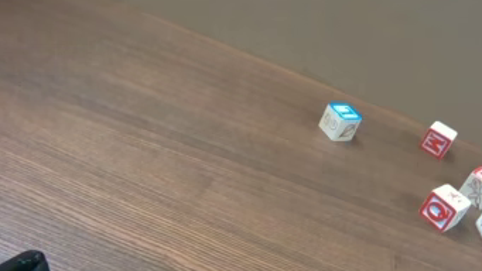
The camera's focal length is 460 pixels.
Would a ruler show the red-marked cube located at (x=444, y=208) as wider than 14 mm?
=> yes
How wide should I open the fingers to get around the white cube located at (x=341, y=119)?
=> Edge to edge, the white cube located at (x=341, y=119) spans 39 mm.
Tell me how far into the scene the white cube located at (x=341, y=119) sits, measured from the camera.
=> The white cube located at (x=341, y=119) is at a depth of 497 mm.
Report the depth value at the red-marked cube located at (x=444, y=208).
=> From the viewpoint of this photo, the red-marked cube located at (x=444, y=208) is 425 mm away.
